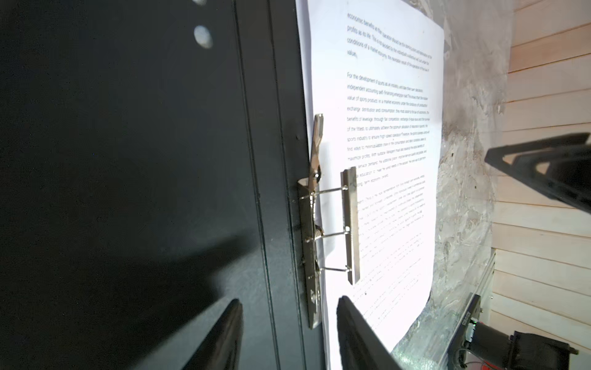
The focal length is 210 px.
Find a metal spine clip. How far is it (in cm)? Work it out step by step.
Location: (312, 233)
Opposite edges: (300, 222), (357, 219)
Size in the image = √((357 - 300)² + (222 - 219)²) = 57 px
Real size ≈ 3.4 cm
Distance from the camera = focal length × real size / size in the image = 210 × 3.4 / 57 = 12.5 cm
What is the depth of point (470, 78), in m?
0.318
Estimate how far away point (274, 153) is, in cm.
11.4
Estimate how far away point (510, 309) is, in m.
0.644
